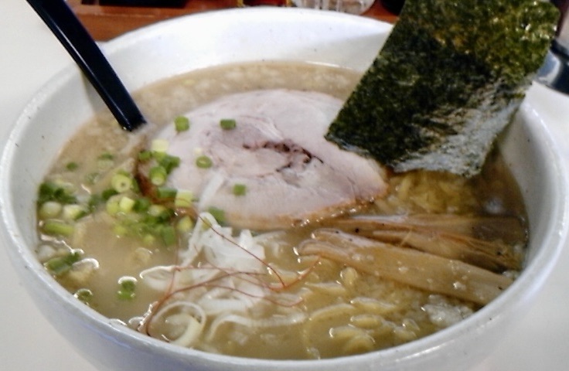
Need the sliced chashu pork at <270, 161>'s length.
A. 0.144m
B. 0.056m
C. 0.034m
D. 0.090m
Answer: D.
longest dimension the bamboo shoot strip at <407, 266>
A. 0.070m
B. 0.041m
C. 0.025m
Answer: A.
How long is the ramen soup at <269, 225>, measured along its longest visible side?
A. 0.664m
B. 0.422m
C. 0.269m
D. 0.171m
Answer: D.
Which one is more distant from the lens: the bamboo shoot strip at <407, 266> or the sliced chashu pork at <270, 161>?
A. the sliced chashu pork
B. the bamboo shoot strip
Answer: A.
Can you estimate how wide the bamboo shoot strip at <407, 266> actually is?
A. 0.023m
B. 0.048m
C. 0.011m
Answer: C.
